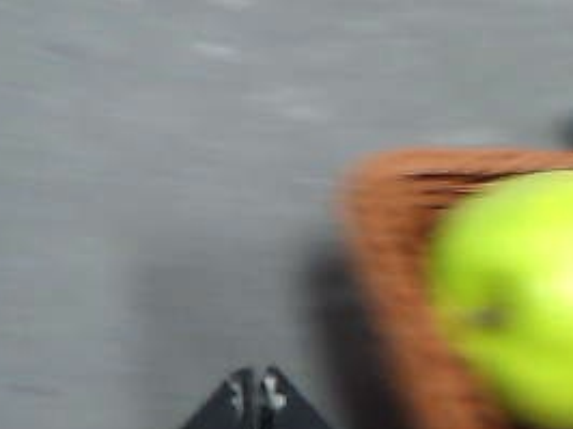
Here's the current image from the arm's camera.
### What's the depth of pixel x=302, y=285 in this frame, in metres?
Somewhere near 0.360 metres.

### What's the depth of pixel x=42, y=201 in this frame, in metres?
Somewhere near 0.380 metres.

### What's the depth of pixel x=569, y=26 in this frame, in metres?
Somewhere near 0.638 metres.

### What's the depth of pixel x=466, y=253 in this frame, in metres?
Somewhere near 0.269 metres.

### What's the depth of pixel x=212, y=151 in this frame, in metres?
Somewhere near 0.434 metres.

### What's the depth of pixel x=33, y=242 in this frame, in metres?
Somewhere near 0.357 metres.

